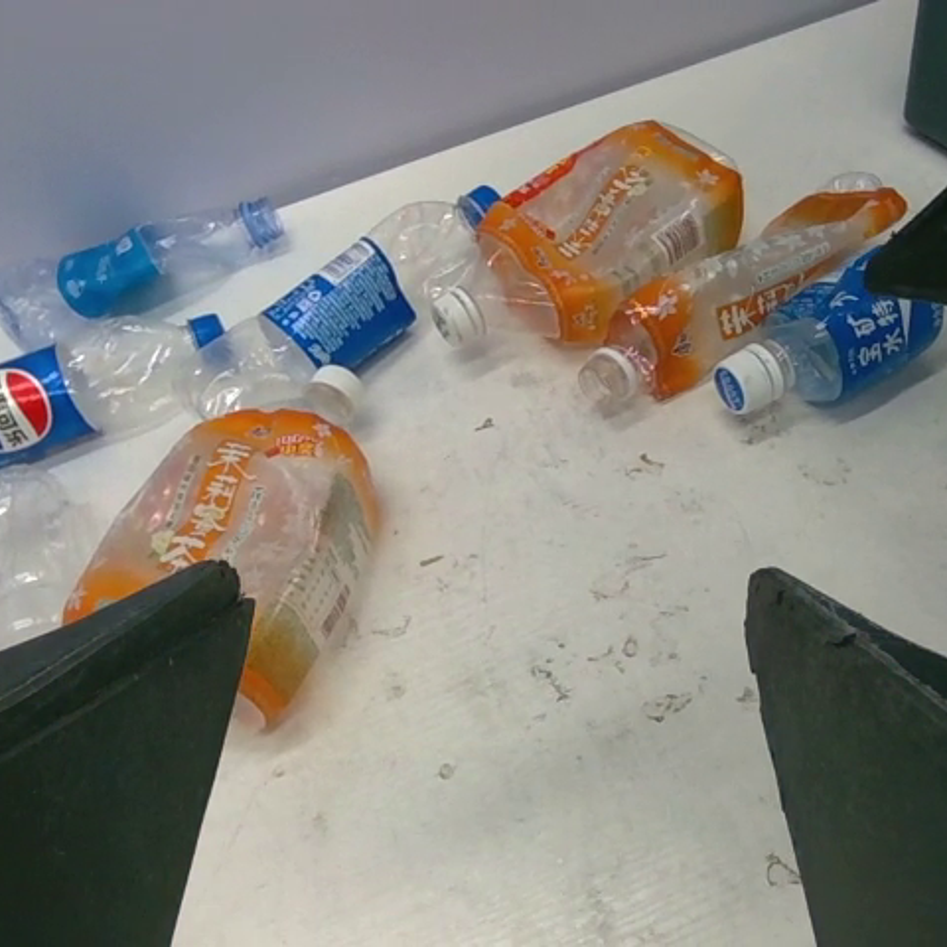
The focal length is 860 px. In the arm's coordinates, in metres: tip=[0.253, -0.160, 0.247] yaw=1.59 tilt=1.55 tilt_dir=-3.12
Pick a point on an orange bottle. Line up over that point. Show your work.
Orange bottle: at (683, 320)
Where the gripper would land: (581, 896)
Gap right in the image ≈ 0.068 m
Gap up in the image ≈ 0.269 m
Image right, in the arm's axes = (cos(yaw), sin(yaw)) = (cos(1.59), sin(1.59)) = (-0.019, 1.000)
Image up, in the arm's axes = (-sin(yaw), cos(yaw)) = (-1.000, -0.019)
Move = gap right × image right + gap up × image up = 0.068 × (-0.019, 1.000) + 0.269 × (-1.000, -0.019) = (-0.270, 0.063) m
Target = tip + move = (0.253, -0.160) + (-0.270, 0.063) = (-0.017, -0.097) m
Length of the move = √((-0.270)² + 0.063²) = 0.277 m
Lined up before moving (within 0.02 m)? 0.277 ≥ 0.02, so no
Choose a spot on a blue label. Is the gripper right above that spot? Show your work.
Blue label: at (4, 419)
Where the gripper would land: (581, 896)
Gap right in the image ≈ -0.316 m
Gap up in the image ≈ 0.246 m
Image right, in the arm's axes = (cos(yaw), sin(yaw)) = (cos(1.59), sin(1.59)) = (-0.019, 1.000)
Image up, in the arm's axes = (-sin(yaw), cos(yaw)) = (-1.000, -0.019)
Move = gap right × image right + gap up × image up = -0.316 × (-0.019, 1.000) + 0.246 × (-1.000, -0.019) = (-0.240, -0.321) m
Target = tip + move = (0.253, -0.160) + (-0.240, -0.321) = (0.013, -0.481) m
Length of the move = √((-0.240)² + (-0.321)²) = 0.401 m
Lined up (within 0.02 m)? 0.401 ≥ 0.02, so no
